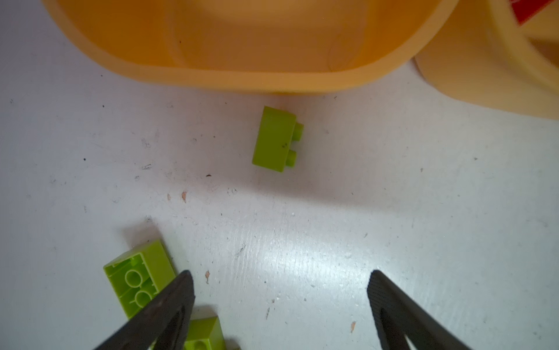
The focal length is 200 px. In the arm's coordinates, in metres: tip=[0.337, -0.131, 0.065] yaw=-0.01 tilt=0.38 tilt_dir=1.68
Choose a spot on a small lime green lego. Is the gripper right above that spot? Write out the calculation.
Small lime green lego: pixel (280, 130)
Where the gripper would land: (282, 236)
Offset right in the picture ≈ -0.001 m
Offset up in the picture ≈ 0.071 m
Picture right, in the arm's axes = (cos(yaw), sin(yaw)) = (cos(-0.01), sin(-0.01)) = (1.000, -0.010)
Picture up, in the arm's axes = (-sin(yaw), cos(yaw)) = (0.010, 1.000)
Move = offset right × picture right + offset up × picture up = -0.001 × (1.000, -0.010) + 0.071 × (0.010, 1.000) = (0.000, 0.071) m
Target = tip + move = (0.337, -0.131) + (0.000, 0.071) = (0.337, -0.060) m
Length of the move = √(0.000² + 0.071²) = 0.071 m
Lined up (within 0.02 m)? 0.071 ≥ 0.02, so no
